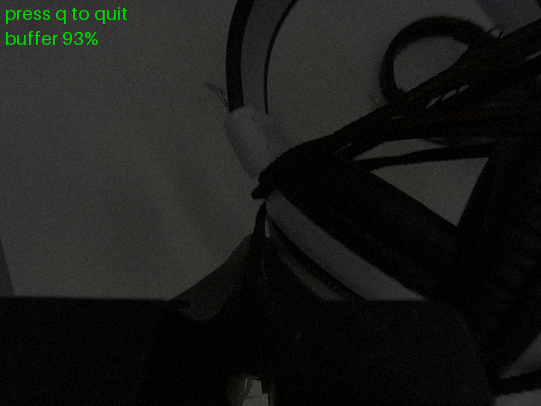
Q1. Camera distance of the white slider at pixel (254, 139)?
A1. Approx. 13.3 centimetres

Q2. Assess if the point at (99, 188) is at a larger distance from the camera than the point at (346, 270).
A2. Yes

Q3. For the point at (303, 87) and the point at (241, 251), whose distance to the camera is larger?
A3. The point at (303, 87)

